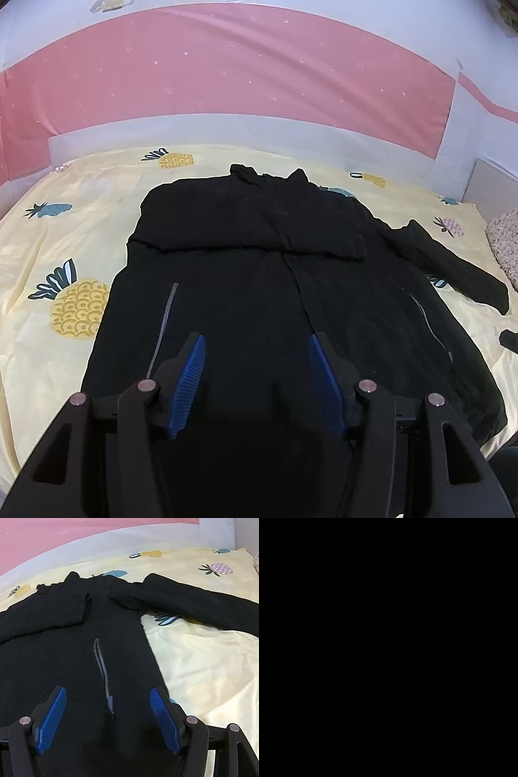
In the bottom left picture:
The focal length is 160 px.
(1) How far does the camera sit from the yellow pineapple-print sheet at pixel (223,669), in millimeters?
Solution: Looks like 241 mm.
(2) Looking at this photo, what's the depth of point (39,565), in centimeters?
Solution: Roughly 72 cm.
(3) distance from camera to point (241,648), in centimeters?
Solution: Around 26 cm.
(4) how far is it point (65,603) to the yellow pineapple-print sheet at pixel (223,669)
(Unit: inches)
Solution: About 16 in apart.
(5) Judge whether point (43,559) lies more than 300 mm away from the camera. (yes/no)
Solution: Yes.
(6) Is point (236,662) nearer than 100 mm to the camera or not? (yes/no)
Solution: No.
